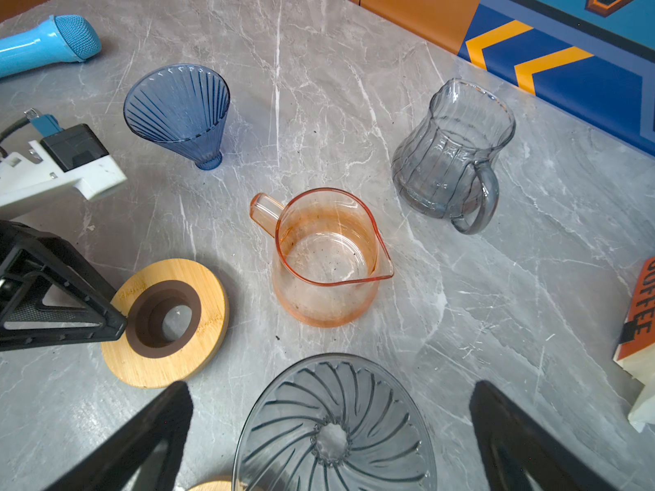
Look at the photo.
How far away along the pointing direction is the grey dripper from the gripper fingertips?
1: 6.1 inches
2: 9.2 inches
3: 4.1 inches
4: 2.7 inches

4

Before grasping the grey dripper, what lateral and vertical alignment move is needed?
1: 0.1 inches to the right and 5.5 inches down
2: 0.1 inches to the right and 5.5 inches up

1

